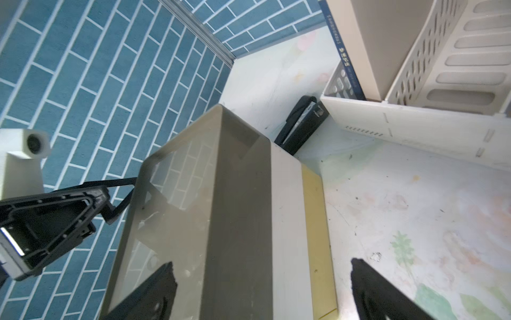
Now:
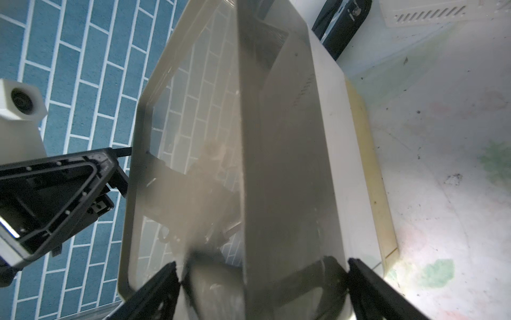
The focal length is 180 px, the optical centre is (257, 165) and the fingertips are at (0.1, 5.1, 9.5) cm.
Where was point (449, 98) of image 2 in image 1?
[375, 193]
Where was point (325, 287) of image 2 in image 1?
out of view
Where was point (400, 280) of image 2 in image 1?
out of view
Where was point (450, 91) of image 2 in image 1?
[376, 188]
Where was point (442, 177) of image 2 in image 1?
[369, 253]
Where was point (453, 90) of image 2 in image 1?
[377, 188]
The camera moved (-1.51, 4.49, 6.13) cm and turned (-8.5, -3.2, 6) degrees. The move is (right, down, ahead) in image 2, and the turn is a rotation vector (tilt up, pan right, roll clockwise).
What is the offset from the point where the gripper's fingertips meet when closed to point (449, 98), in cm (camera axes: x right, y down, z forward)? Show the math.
Match in image 1: (375, 193)
Lens distortion: small
With the camera's turn undone = (375, 193) rotated by (8.5, 3.2, -6) degrees = (390, 153)
Disparity in x = 390 - 449 = -59 px
Pixels from centre = 390 - 257 = 133 px
Depth = (focal length * move right - pixels from centre * move ahead) / disparity = (180 * (-1.51) - 133 * 6.13) / (-59) = (-271.8 - 815.29) / (-59) = -1087.09 / (-59) = 18.4 cm
Right of the camera ~ 19.6 cm
Down from the camera ~ -6.5 cm
From the fingertips = (right, down, depth) - fingertips = (19.6, -6.5, 18.4) - (0.1, 5.1, 9.5) = (19.5, -11.6, 8.9) cm
If I closed now, would that point be between the fingertips? no
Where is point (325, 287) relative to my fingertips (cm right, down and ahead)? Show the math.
Match in image 1: out of view, so can't triangulate
Depth ~ 8.2 cm
Right of the camera ~ 3.1 cm
Down from the camera ~ 5.2 cm
From the fingertips = (right, down, depth) - fingertips = (3.1, 5.2, 8.2) - (0.1, 5.1, 9.5) = (3.0, 0.1, -1.3) cm
If I closed now, would that point be between the fingertips? maybe
